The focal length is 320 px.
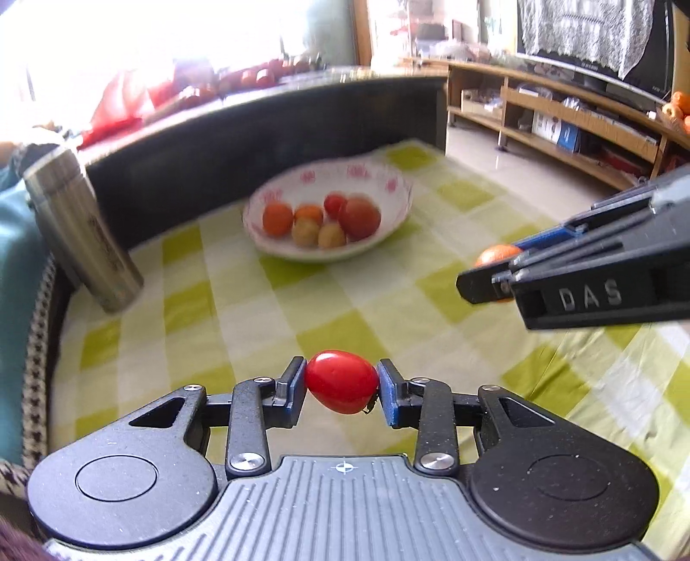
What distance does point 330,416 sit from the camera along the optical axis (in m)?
0.203

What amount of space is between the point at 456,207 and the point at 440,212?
24mm

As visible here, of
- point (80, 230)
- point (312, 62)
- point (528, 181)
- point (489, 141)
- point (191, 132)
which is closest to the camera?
point (80, 230)

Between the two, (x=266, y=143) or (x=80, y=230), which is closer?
(x=80, y=230)

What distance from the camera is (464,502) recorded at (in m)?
0.048

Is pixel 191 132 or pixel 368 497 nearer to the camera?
pixel 368 497

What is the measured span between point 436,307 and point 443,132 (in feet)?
1.257

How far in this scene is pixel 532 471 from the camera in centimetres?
5.1

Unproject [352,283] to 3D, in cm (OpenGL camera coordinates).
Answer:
(0.9, 0.7, -28.7)

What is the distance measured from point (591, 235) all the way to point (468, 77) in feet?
5.771

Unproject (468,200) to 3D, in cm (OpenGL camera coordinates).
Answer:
(14.9, 10.7, -35.2)

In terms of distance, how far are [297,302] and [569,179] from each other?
1283mm

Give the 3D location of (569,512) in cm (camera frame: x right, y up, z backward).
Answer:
(4.2, -4.1, -3.8)

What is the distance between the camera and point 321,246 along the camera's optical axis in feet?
0.977

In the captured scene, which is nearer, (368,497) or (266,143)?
(368,497)

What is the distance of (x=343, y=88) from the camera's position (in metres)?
0.367

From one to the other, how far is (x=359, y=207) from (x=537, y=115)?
1.271 meters

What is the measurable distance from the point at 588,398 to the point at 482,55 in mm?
1643

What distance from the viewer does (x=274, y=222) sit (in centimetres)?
31.6

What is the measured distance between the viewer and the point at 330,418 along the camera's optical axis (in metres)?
0.202

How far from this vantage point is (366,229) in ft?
0.971

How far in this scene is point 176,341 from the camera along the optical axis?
25.8 centimetres

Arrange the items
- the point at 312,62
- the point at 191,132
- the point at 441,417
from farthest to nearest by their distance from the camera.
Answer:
the point at 312,62 > the point at 191,132 > the point at 441,417
